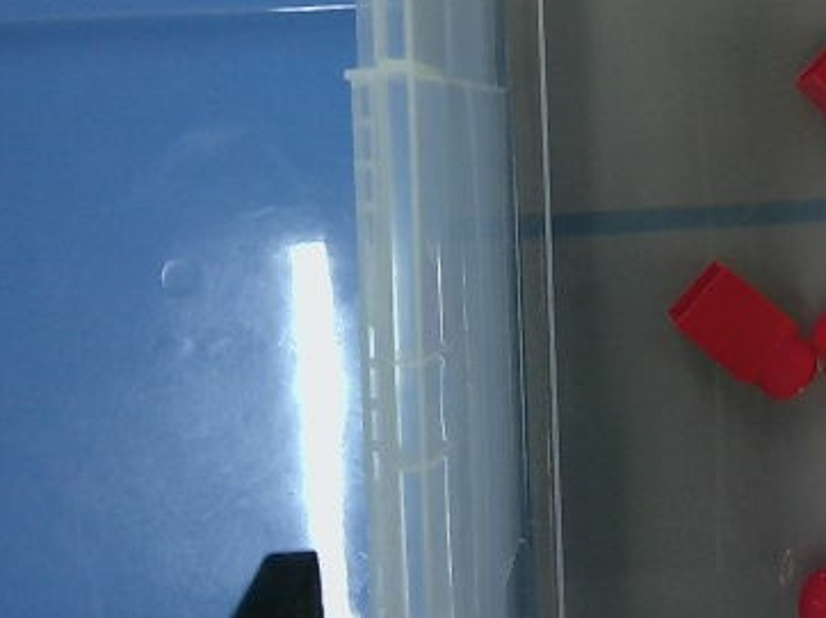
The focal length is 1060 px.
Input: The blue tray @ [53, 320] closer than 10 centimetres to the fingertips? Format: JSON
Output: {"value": false}
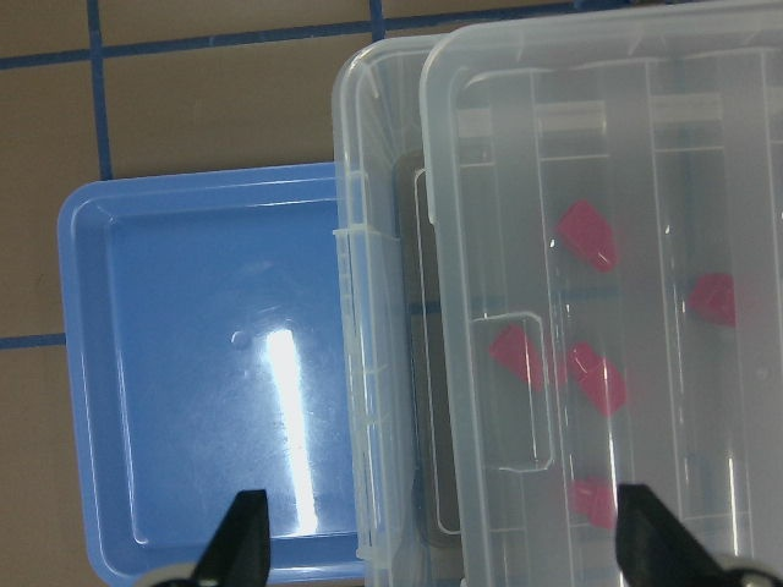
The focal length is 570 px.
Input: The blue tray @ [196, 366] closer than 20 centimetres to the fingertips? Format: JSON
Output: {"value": false}
